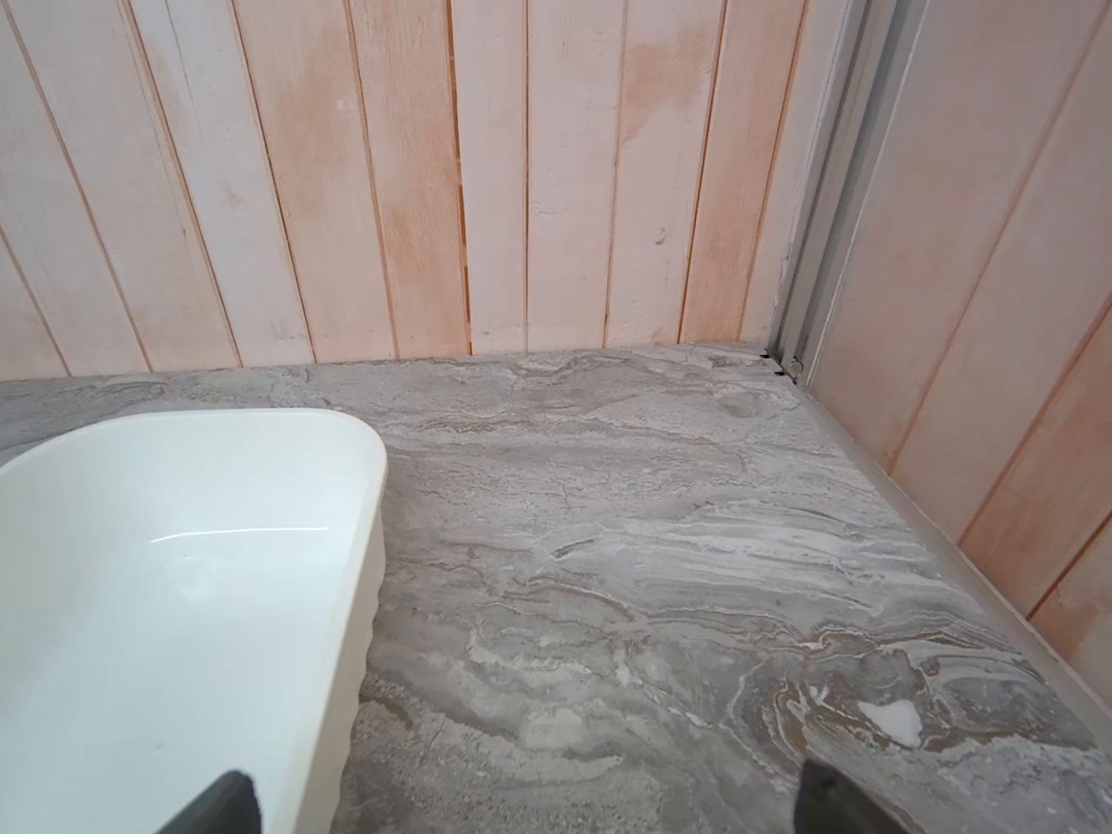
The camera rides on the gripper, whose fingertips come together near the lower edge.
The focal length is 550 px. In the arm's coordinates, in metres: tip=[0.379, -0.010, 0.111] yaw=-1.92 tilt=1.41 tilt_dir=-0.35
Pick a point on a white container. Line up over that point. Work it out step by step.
White container: pixel (111, 640)
Going straight down, the gripper lands: below the image
Error right in the image ≈ -0.178 m
Error up in the image ≈ 0.111 m
Image right, in the arm's axes = (cos(yaw), sin(yaw)) = (cos(-1.92), sin(-1.92)) = (-0.342, -0.940)
Image up, in the arm's axes = (-sin(yaw), cos(yaw)) = (0.940, -0.342)
Move = error right * image right + error up * image up = -0.178 * (-0.342, -0.940) + 0.111 * (0.940, -0.342) = (0.165, 0.129) m
Target = tip + move = (0.379, -0.010) + (0.165, 0.129) = (0.544, 0.119) m
Length of the move = sqrt(0.165^2 + 0.129^2) = 0.209 m
Lined up already (within 0.02 m)? 0.209 >= 0.02, so no
